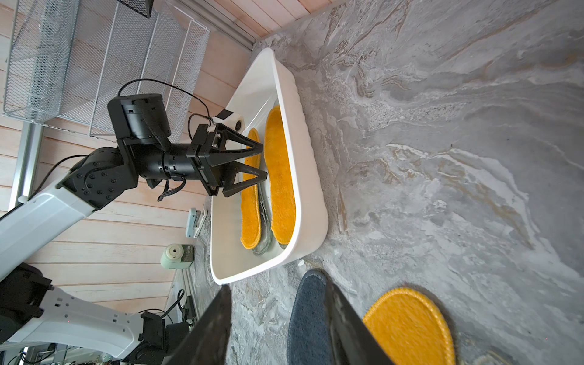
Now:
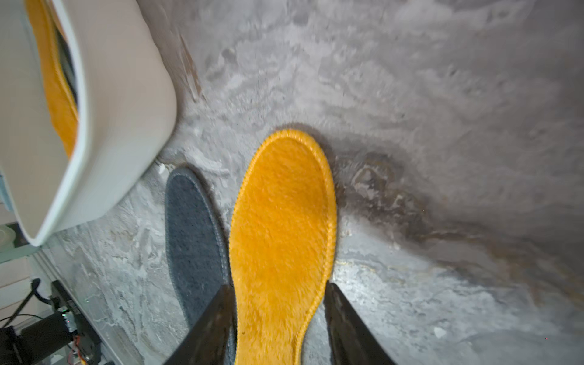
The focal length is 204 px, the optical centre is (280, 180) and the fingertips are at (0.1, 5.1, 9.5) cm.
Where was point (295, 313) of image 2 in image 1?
out of view
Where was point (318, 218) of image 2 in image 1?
out of view
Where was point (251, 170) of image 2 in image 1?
[378, 305]
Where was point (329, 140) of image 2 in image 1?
[453, 316]
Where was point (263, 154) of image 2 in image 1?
[391, 299]
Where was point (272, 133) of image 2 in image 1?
[402, 287]
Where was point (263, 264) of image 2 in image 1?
out of view
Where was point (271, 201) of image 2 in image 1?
[393, 339]
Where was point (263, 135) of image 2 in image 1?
[392, 282]
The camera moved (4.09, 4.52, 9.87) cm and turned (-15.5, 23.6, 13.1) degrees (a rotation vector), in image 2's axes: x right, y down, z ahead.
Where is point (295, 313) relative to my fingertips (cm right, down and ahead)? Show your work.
Match in image 1: out of view, so can't triangulate
Depth by eye: about 14.1 cm
Right of the camera: about 1.1 cm
Down from the camera: about 8.6 cm
Offset = (right, down, depth) - fingertips = (1.1, 8.6, 14.1) - (0.1, 5.1, 9.5) = (1.0, 3.5, 4.6) cm
Between the fingers? no
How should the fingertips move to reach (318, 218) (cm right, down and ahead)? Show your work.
Match in image 1: out of view, so can't triangulate
Depth by eye: about 12.5 cm
Right of the camera = (x - centre x) * depth / focal length = (318 - 280) * 12.5 / 204 = 2.3 cm
Down from the camera = (y - centre y) * depth / focal length = (218 - 180) * 12.5 / 204 = 2.3 cm
Offset = (right, down, depth) - fingertips = (2.3, 2.3, 12.5) - (0.1, 5.1, 9.5) = (2.2, -2.8, 3.0) cm
Between the fingers? no
